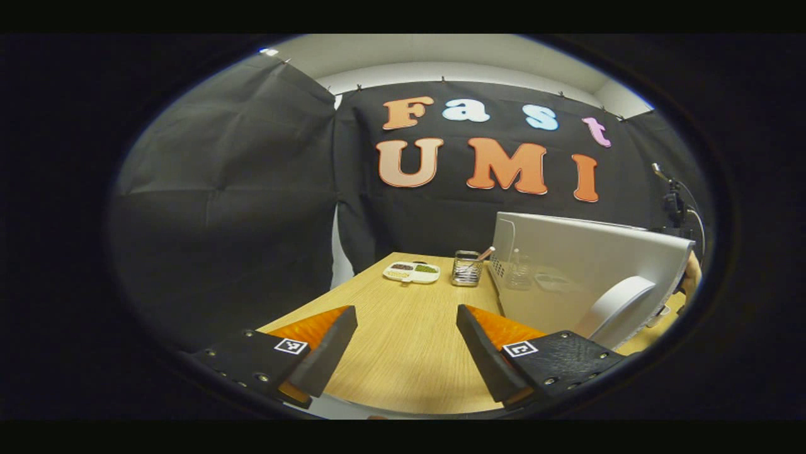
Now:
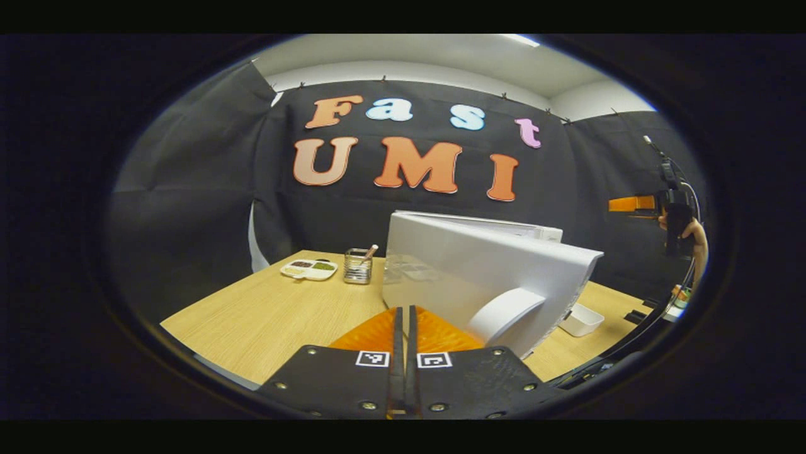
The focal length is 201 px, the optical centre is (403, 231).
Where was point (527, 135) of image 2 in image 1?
[597, 134]
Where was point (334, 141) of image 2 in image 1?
[418, 142]
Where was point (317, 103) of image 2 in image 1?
[387, 105]
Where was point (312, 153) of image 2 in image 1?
[396, 155]
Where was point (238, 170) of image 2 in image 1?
[318, 173]
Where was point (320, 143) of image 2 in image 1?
[403, 144]
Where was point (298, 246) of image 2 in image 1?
[384, 248]
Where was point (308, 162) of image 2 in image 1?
[394, 164]
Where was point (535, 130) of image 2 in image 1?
[602, 128]
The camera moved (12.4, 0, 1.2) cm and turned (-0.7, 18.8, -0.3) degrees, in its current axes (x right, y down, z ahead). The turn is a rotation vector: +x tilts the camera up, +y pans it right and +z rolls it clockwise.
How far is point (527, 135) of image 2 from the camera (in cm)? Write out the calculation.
Same point in image 1: (597, 134)
Lens distortion: too large to triangulate
Depth ≈ 76.9 cm
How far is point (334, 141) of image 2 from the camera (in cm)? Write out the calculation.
Same point in image 1: (418, 142)
Lens distortion: too large to triangulate
Depth ≈ 83.7 cm
